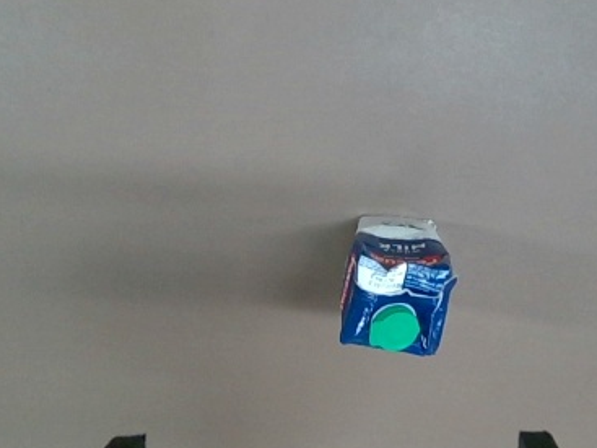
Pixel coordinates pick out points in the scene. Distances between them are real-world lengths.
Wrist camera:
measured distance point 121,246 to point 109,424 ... 8 in
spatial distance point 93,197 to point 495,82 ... 16 in
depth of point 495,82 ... 22 in
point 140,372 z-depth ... 26 in
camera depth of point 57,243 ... 26 in
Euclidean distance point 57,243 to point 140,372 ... 6 in
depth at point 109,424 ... 27 in
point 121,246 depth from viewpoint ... 25 in
